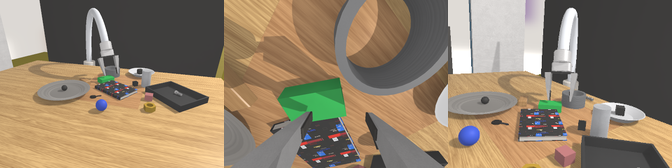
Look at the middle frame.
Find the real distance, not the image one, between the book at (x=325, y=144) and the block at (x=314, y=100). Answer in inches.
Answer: 4.8
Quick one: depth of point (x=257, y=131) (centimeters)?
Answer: 20.1
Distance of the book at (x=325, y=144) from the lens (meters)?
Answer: 0.206
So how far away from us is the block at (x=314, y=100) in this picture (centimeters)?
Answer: 13.2
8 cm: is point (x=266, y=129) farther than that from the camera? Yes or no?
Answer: yes
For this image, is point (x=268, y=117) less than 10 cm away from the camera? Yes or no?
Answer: no
